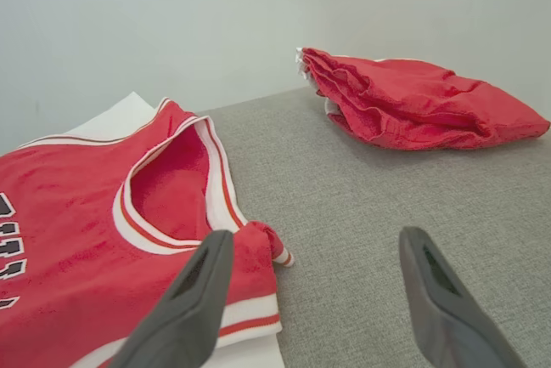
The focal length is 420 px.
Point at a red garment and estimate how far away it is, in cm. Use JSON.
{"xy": [411, 107], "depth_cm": 29.5}
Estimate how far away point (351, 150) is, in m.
0.328
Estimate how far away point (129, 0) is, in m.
0.531
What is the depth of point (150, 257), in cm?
22.8
